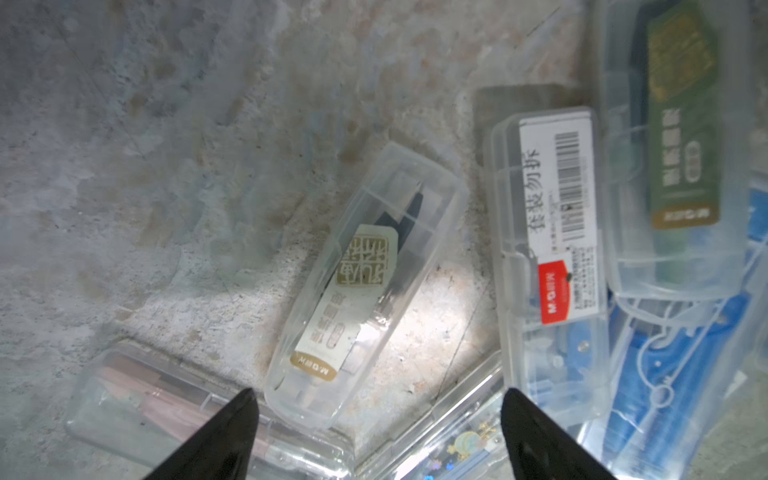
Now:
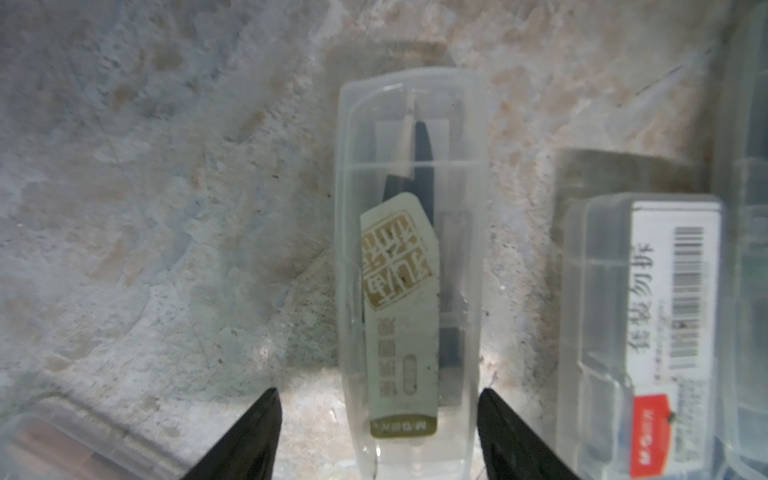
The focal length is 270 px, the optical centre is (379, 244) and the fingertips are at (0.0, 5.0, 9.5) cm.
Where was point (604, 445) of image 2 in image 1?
[521, 304]
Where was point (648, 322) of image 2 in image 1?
[541, 208]
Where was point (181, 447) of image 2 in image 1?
[222, 366]
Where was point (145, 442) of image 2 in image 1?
[195, 366]
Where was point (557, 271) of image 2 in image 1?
[486, 189]
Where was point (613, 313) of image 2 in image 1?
[515, 206]
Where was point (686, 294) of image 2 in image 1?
[570, 183]
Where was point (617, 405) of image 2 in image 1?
[527, 273]
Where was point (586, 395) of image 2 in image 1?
[508, 273]
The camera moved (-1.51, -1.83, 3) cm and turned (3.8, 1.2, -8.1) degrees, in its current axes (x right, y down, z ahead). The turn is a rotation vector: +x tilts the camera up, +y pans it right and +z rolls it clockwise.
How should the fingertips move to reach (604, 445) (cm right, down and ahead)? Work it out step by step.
Same point in image 1: (521, 304)
Lens distortion: small
Corrected for the turn = (521, 304) rotated by (-3.8, -1.2, 8.1) degrees = (505, 342)
Shift in y = 342 − 445 = -103 px
Pixels from centre = 342 − 244 = 98 px
Depth = (focal length × move down − pixels from centre × move ahead) ÷ shift = (270 × (-1.83) − 98 × 3) ÷ (-103) = (-494.1 − 294) ÷ (-103) = -788.1 ÷ (-103) = 7.7 cm
Right of the camera ≈ 6.4 cm
Down from the camera ≈ 5.3 cm
From the fingertips = (right, down, depth) − fingertips = (6.4, 5.3, 7.7) − (0.0, 5.0, 9.5) = (6.4, 0.3, -1.8) cm
Between the fingers? no
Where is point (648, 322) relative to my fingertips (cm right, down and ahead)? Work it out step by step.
Same point in image 1: (541, 208)
Lens distortion: small
Corrected for the turn = (541, 208) rotated by (-3.8, -1.2, 8.1) degrees = (535, 249)
Shift in x = 535 − 648 = -113 px
Pixels from centre = 535 − 379 = 156 px
Depth = (focal length × move right − pixels from centre × move ahead) ÷ shift = (270 × (-1.51) − 156 × 3) ÷ (-113) = (-407.7 − 468) ÷ (-113) = -875.7 ÷ (-113) = 7.7 cm
Right of the camera ≈ 7.7 cm
Down from the camera ≈ 2.1 cm
From the fingertips = (right, down, depth) − fingertips = (7.7, 2.1, 7.7) − (0.0, 5.0, 9.5) = (7.7, -2.9, -1.8) cm
Between the fingers? no
